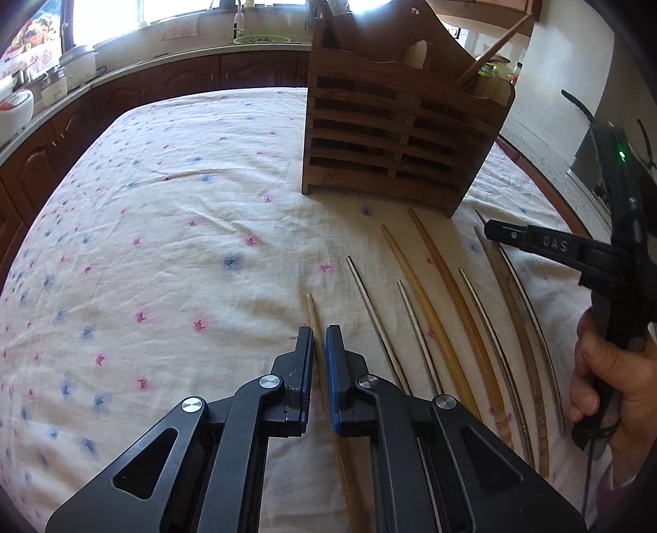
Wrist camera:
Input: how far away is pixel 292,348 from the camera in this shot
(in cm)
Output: 12.3 centimeters
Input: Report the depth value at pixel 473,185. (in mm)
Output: 252 millimeters
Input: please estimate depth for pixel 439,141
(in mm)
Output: 151 millimeters
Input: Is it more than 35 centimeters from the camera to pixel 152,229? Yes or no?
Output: No
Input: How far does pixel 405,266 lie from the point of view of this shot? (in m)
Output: 0.161 meters
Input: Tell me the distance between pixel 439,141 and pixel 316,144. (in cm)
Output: 9.0 centimeters
